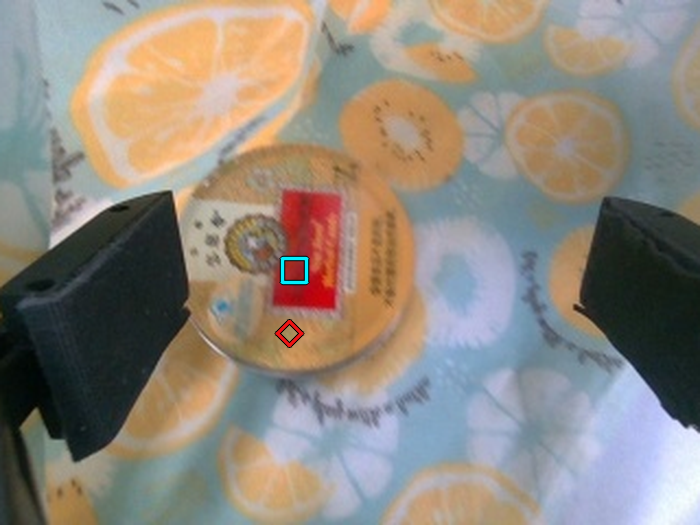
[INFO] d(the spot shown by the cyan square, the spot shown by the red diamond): 1.8 cm
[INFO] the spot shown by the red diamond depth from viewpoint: 12.9 cm
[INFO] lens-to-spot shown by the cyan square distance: 13.5 cm
